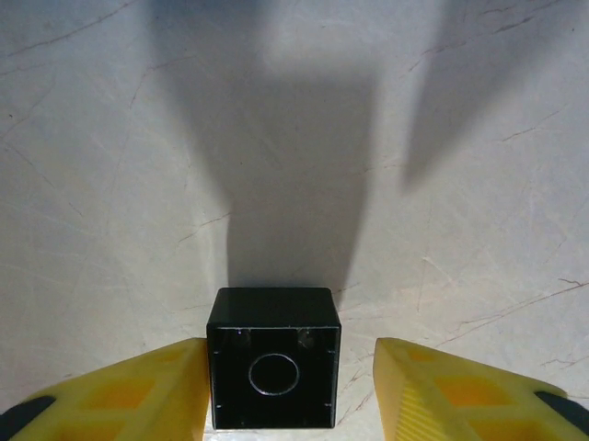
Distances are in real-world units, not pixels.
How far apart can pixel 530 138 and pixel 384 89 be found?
0.141 ft

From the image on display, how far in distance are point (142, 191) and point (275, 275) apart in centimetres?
4.4

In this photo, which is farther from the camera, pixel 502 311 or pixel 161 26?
pixel 502 311

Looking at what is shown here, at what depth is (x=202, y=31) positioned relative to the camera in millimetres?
87

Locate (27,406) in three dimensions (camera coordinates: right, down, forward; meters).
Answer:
(-0.044, 0.031, 0.060)

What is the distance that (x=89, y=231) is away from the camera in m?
0.10

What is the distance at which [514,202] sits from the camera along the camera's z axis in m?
0.10

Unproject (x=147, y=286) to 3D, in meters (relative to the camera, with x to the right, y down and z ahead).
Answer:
(-0.042, 0.019, 0.106)

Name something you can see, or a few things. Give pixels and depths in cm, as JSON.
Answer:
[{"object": "black cube", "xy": [273, 372], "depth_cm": 9.0}]

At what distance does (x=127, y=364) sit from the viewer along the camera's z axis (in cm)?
7.5

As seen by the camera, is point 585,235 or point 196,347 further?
point 585,235

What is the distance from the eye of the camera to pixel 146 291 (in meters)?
0.11

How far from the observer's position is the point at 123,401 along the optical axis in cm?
7.2

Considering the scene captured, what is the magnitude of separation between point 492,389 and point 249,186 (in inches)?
2.80

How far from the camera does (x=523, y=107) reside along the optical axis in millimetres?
95

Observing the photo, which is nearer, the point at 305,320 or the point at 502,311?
the point at 305,320

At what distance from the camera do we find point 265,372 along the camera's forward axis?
0.295 ft
